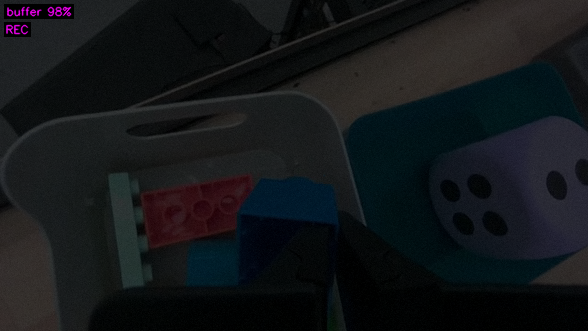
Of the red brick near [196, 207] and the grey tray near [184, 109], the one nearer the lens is the grey tray.
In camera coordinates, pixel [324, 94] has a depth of 24 cm.
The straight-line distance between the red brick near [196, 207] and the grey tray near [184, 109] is 7 cm.
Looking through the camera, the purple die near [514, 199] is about 17 cm away.
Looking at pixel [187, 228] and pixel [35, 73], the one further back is pixel [35, 73].
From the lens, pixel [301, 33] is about 80 cm away.
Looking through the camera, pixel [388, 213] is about 23 cm away.
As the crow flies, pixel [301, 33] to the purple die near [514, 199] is 74 cm.
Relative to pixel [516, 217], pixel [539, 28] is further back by 14 cm.
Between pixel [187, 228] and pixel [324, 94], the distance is 14 cm.
